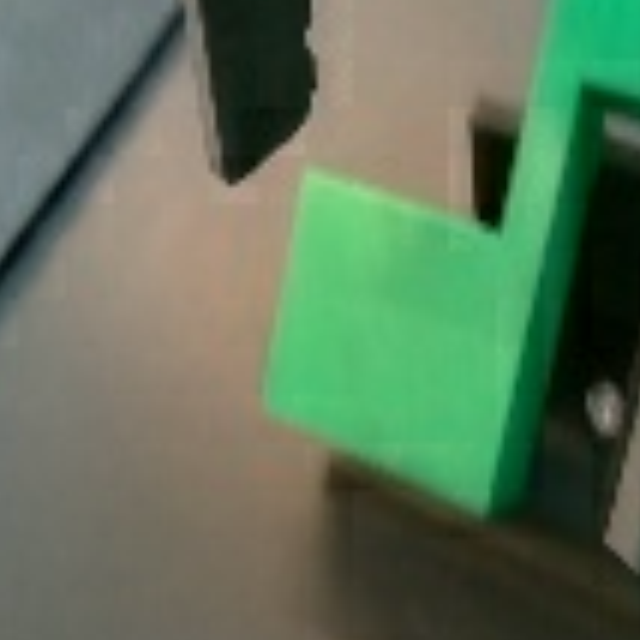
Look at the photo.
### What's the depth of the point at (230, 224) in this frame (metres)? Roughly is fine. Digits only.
0.31

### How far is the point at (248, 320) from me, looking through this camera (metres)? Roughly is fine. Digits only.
0.29

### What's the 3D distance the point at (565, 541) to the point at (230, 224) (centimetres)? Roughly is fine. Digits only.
15

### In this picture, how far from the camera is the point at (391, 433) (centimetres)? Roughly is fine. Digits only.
21

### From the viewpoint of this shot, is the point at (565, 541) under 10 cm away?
Nope.

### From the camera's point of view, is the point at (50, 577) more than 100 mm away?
Yep.

